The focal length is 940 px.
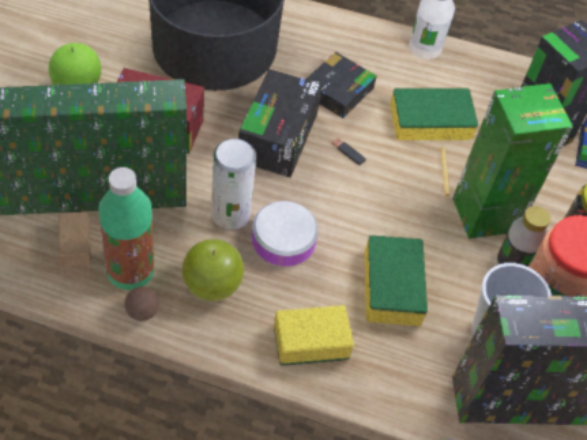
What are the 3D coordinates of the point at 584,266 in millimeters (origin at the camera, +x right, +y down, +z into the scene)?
(327, 51, 1107)

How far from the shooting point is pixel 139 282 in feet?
3.88

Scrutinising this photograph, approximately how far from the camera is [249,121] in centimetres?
128.0

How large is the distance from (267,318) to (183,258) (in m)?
0.14

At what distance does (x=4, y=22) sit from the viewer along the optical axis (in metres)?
1.44

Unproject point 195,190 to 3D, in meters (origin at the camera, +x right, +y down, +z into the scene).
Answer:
(-0.134, -0.041, 1.288)

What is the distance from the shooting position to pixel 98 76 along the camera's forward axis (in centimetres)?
134.4

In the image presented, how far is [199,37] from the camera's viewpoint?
130.1 cm

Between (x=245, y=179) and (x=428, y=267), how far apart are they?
272 millimetres

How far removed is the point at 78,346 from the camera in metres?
2.09

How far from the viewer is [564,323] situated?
994 millimetres

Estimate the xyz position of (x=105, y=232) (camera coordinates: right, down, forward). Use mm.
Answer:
(-221, 15, 1097)

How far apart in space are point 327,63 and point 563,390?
588mm

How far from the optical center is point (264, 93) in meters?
1.31

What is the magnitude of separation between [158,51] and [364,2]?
153.6 centimetres

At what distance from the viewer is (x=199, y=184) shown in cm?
129.4
